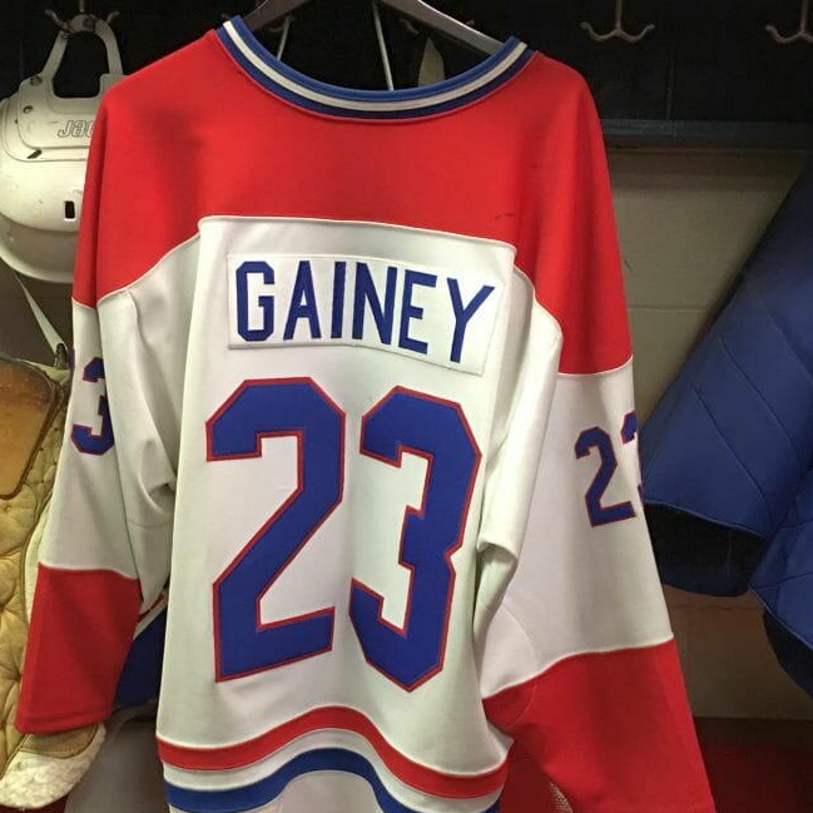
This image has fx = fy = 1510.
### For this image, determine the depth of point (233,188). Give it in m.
1.274

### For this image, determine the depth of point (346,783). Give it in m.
1.422

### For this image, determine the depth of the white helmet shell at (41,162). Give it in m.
1.367

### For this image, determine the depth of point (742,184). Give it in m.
1.564

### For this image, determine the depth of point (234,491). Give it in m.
1.303

